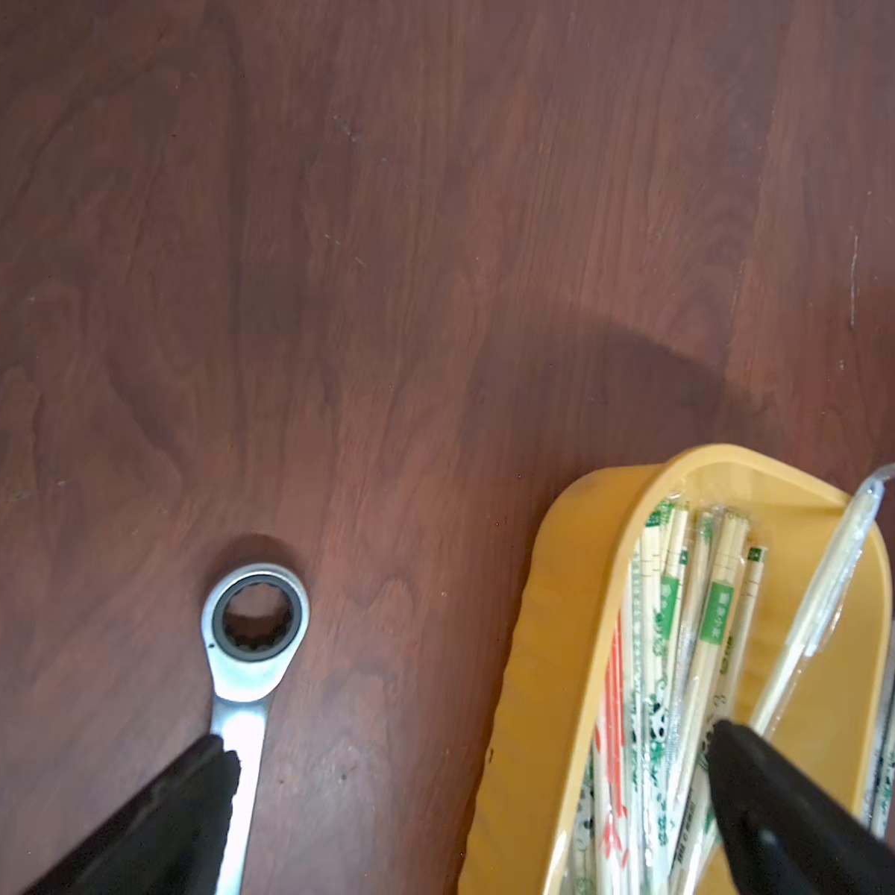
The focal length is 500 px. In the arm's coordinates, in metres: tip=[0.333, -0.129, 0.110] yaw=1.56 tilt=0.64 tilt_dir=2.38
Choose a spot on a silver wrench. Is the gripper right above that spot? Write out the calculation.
Silver wrench: at (248, 673)
Spot straight below the gripper: (361, 599)
Error right in the image ≈ -0.037 m
Error up in the image ≈ -0.014 m
Image right, in the arm's axes = (cos(yaw), sin(yaw)) = (cos(1.56), sin(1.56)) = (0.011, 1.000)
Image up, in the arm's axes = (-sin(yaw), cos(yaw)) = (-1.000, 0.011)
Move = error right · image right + error up · image up = -0.037 · (0.011, 1.000) + (-0.014) · (-1.000, 0.011) = (0.014, -0.037) m
Goal = tip + move = (0.333, -0.129) + (0.014, -0.037) = (0.347, -0.166) m
Length of the move = √(0.014² + (-0.037)²) = 0.040 m
Lined up (within 0.02 m)? 0.040 ≥ 0.02, so no
